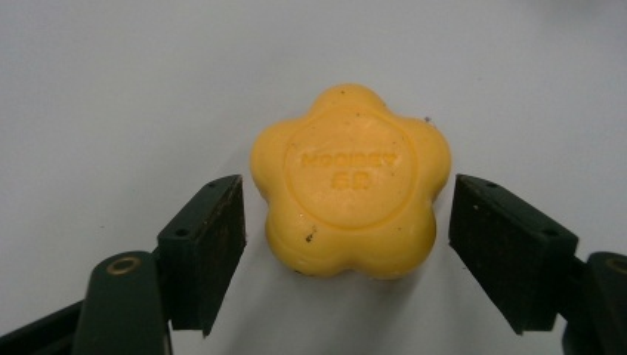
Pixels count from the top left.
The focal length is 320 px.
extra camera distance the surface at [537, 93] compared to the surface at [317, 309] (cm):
2.5
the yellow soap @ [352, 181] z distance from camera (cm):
9.4
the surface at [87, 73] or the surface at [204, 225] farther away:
surface at [87, 73]
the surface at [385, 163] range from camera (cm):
9.5
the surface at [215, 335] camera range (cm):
11.5
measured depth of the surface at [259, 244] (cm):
12.5
